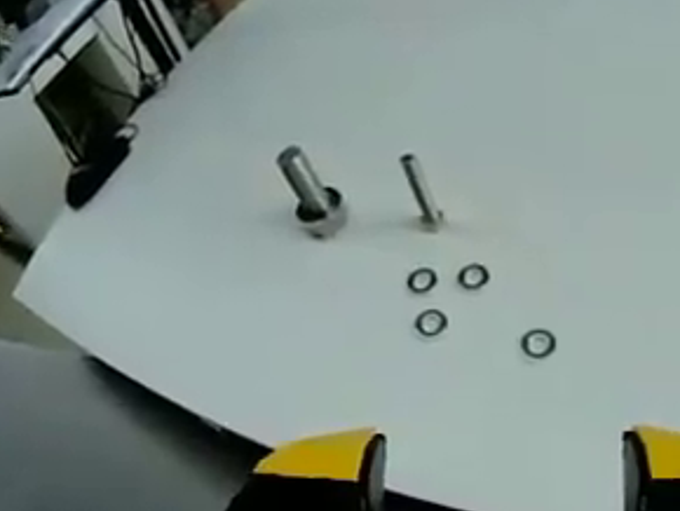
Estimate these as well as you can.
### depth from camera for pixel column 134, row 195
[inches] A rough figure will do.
Around 21in.

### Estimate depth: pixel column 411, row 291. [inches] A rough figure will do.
12in, roughly.

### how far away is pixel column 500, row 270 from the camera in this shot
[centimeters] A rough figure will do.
28cm, roughly.

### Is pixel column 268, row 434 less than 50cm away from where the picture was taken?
yes

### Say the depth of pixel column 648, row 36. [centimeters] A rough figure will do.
36cm or so.

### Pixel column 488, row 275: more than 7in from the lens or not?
yes

